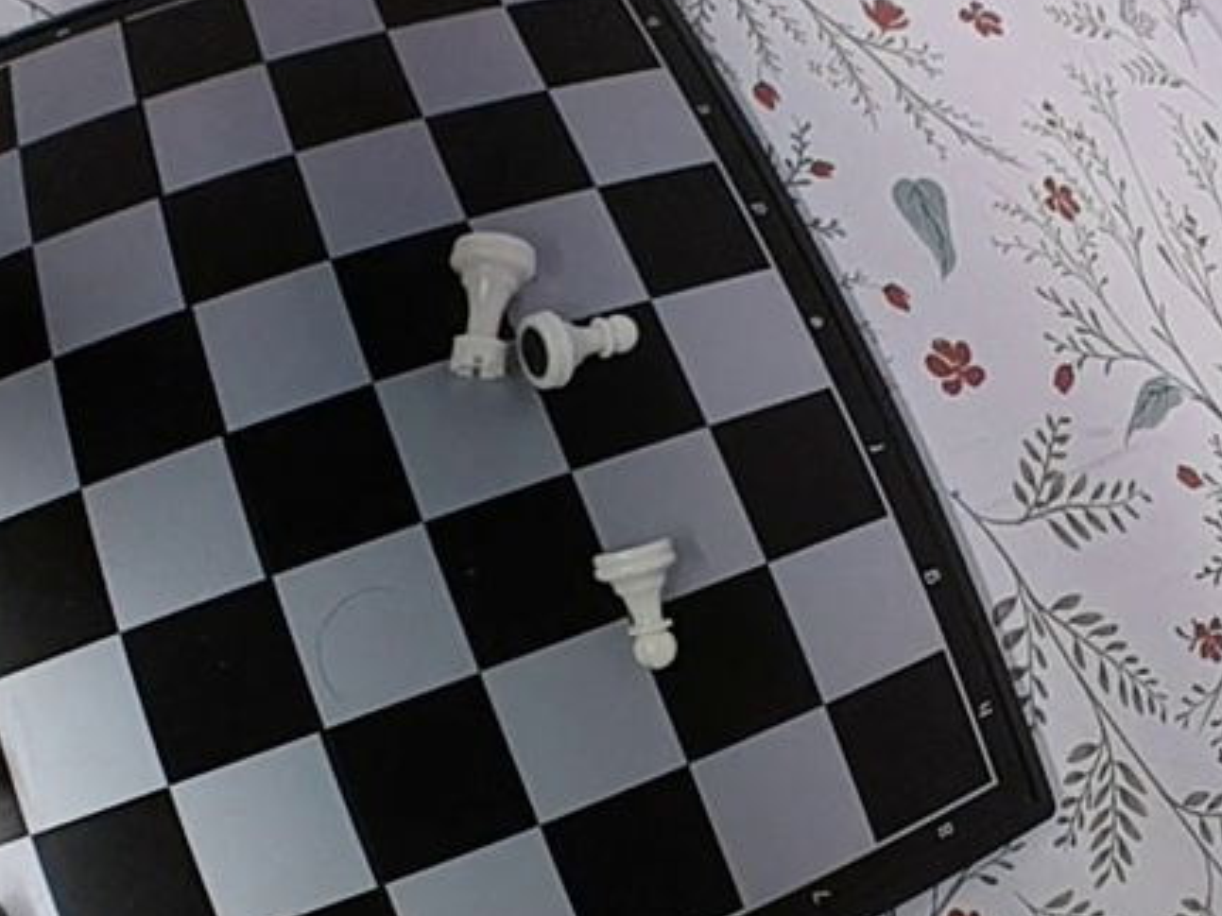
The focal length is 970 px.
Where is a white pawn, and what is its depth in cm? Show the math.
Pixel: (630, 574)
Edge pixels: (630, 547), (661, 668)
Size in the image = √((661 − 630)² + (668 − 547)²) = 125 px
Actual size ≈ 2.4 cm
Depth = focal length × actual size / size in the image = 970 × 2.4 / 125 = 18.6 cm
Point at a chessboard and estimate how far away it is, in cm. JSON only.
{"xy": [341, 775], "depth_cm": 17.7}
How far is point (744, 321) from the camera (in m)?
0.21
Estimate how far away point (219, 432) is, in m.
0.19
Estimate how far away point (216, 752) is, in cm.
17.4
